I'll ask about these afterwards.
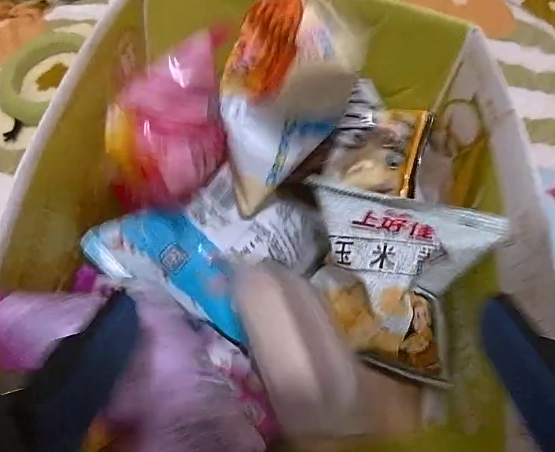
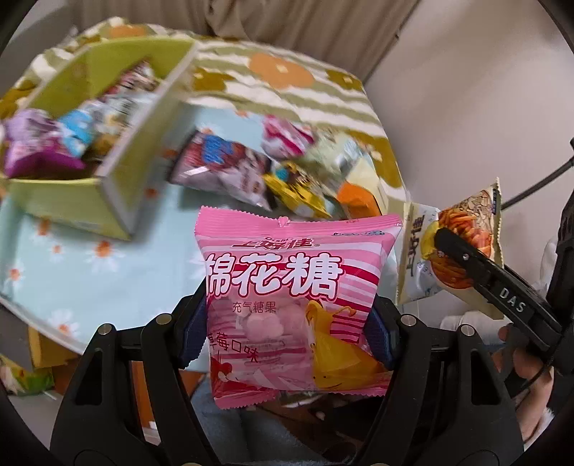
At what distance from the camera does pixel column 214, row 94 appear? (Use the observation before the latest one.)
21.7 centimeters
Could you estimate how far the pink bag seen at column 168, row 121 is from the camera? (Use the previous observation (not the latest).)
20.7 centimeters
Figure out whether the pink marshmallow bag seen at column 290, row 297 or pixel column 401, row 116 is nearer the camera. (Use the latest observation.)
The pink marshmallow bag seen at column 290, row 297
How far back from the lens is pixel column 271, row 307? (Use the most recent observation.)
8.2 centimeters
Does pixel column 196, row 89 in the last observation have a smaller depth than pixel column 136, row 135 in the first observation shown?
No
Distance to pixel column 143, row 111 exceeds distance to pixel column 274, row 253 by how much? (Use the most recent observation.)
7.2 centimeters
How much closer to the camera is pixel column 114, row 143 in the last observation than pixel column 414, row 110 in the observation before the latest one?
11.8 centimeters
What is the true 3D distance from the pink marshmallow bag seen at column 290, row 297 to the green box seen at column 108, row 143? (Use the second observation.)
28.6 centimeters
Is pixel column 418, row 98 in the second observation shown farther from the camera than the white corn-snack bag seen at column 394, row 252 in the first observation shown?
Yes
